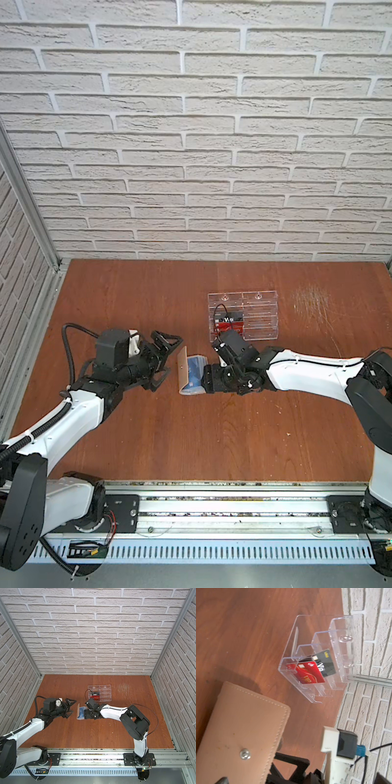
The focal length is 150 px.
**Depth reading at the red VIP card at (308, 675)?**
29.2 centimetres

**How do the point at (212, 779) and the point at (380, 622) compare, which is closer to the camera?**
the point at (212, 779)

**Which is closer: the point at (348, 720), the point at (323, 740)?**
the point at (323, 740)

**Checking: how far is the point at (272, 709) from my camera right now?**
14.3 centimetres

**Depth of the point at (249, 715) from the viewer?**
14.2 centimetres

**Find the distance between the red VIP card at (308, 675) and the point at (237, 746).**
18.9 centimetres

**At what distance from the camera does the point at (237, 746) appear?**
13.7 centimetres

